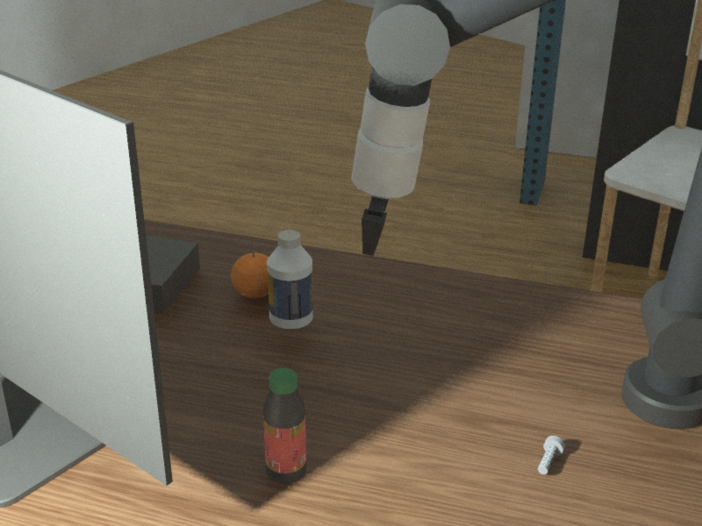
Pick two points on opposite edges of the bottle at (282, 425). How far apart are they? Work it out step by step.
Real span ≈ 4.4 cm
Edge pixels: (264, 426), (304, 425)
Span in pixels = sqrt((304 - 264)^2 + (426 - 425)^2) = 40 px
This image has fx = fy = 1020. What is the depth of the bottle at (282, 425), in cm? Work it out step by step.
Distance = focal length * real span / span in pixels = 1020 * 4.4 / 40 = 112.2 cm
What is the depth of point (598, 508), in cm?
111.2
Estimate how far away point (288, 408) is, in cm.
109.4
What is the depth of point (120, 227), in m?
0.859
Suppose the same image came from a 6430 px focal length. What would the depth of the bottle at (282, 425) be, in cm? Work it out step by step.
Distance = focal length * real span / span in pixels = 6430 * 4.4 / 40 = 707.3 cm
